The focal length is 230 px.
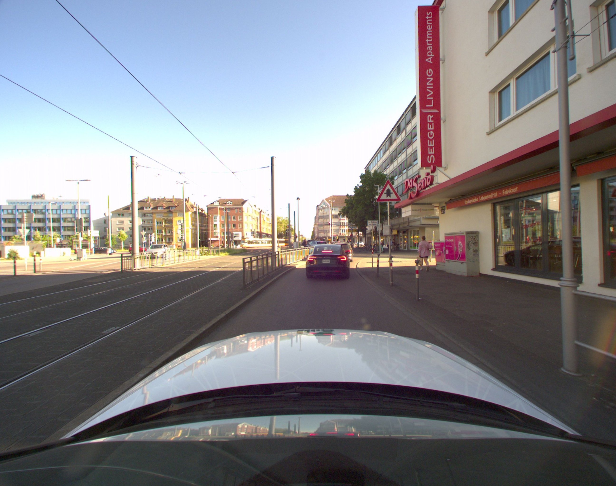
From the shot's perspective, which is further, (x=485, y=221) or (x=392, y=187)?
(x=485, y=221)

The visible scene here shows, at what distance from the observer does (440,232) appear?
37.7ft

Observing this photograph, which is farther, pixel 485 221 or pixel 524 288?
pixel 485 221

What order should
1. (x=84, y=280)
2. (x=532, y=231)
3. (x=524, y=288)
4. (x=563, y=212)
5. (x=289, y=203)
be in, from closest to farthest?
(x=563, y=212)
(x=524, y=288)
(x=84, y=280)
(x=532, y=231)
(x=289, y=203)

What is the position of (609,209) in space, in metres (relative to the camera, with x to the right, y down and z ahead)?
(6.74, -0.72, 5.23)

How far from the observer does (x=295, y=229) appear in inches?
1479

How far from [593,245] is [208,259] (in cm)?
2265

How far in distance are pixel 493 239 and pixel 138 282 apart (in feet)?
43.5

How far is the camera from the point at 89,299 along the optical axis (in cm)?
616

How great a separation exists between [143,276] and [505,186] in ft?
47.8

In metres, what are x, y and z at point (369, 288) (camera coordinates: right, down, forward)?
(1.86, 1.52, 7.51)

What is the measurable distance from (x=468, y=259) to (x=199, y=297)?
31.0 ft

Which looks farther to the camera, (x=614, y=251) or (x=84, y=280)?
(x=84, y=280)

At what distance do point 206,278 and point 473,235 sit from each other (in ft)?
35.1

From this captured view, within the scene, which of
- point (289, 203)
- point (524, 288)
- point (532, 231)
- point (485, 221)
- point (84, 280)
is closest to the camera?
point (524, 288)

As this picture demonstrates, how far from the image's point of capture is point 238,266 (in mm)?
14173

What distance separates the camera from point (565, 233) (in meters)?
2.60

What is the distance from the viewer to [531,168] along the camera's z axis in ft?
20.4

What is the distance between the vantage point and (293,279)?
9.45 meters

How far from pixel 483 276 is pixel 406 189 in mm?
4932

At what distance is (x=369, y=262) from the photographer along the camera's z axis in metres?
16.1

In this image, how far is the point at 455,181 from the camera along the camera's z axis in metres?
7.66

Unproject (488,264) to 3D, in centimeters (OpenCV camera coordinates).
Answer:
(646, 84, 845)
